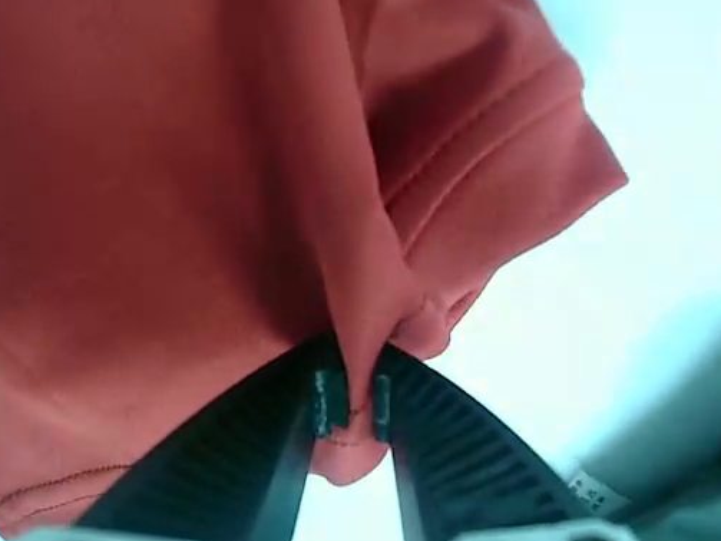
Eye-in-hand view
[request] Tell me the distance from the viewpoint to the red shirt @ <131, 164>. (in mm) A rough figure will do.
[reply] around 132 mm
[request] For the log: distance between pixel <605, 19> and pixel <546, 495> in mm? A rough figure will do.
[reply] around 87 mm
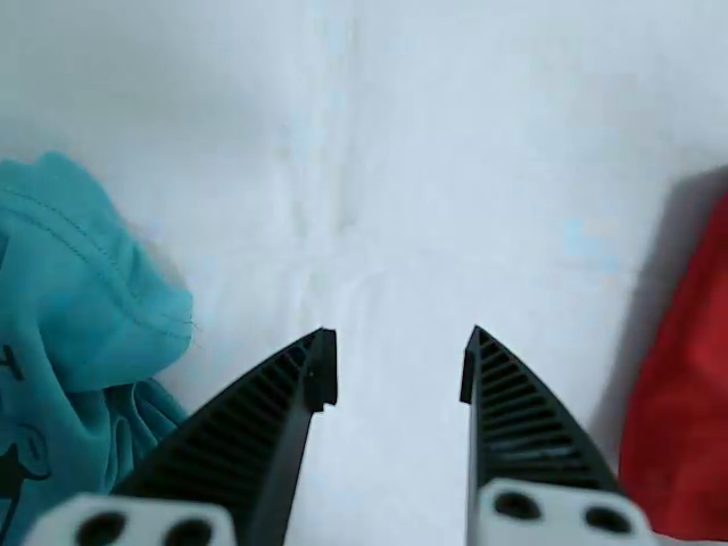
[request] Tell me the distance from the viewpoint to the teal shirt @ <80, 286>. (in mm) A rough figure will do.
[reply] around 180 mm
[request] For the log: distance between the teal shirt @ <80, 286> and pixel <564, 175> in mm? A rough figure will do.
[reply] around 183 mm
